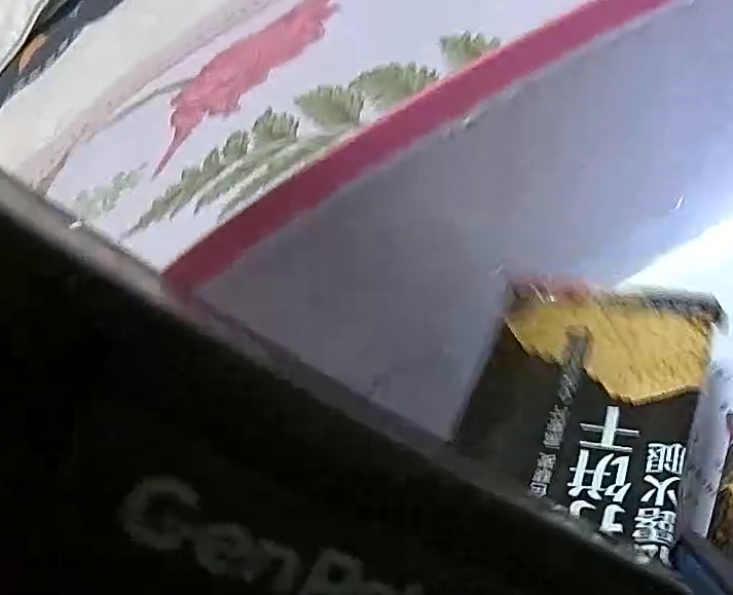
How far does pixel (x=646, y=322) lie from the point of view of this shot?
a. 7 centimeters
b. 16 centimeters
b.
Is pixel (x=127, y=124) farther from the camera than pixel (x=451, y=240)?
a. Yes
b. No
a.
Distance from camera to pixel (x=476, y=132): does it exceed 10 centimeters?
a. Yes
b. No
a.
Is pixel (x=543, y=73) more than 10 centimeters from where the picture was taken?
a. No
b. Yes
b.
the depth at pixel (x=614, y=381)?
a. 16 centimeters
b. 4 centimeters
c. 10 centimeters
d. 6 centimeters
a.
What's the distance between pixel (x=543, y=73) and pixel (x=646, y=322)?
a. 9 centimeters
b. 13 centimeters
a.
